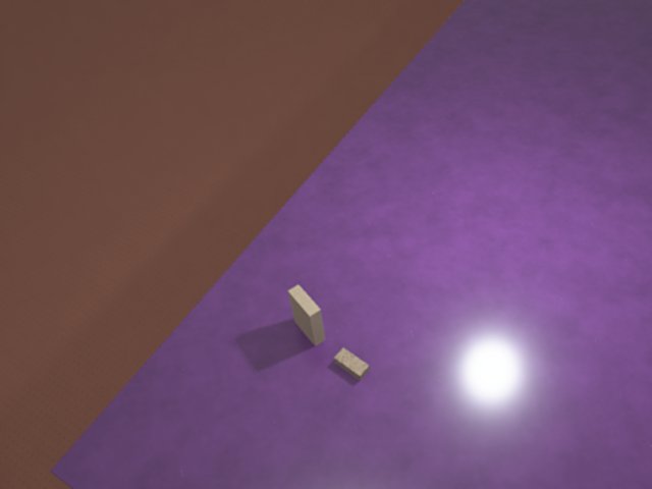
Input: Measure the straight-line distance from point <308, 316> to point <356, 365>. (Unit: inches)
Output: approximately 5 in
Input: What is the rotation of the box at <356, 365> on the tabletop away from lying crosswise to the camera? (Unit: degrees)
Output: approximately 40 degrees
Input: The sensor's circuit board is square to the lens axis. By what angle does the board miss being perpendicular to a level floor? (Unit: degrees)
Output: approximately 49 degrees
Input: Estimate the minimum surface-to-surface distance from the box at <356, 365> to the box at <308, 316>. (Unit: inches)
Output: approximately 2 in
